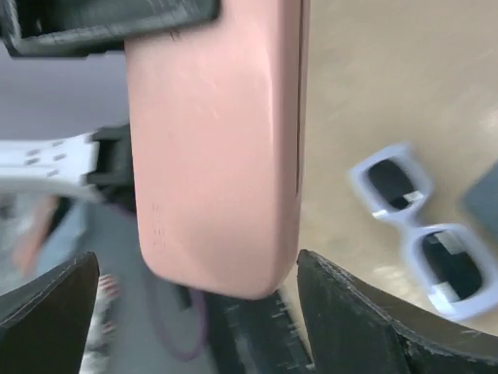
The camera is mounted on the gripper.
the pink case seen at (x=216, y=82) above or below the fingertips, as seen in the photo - above
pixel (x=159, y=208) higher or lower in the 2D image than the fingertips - higher
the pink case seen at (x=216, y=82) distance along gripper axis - 6 cm
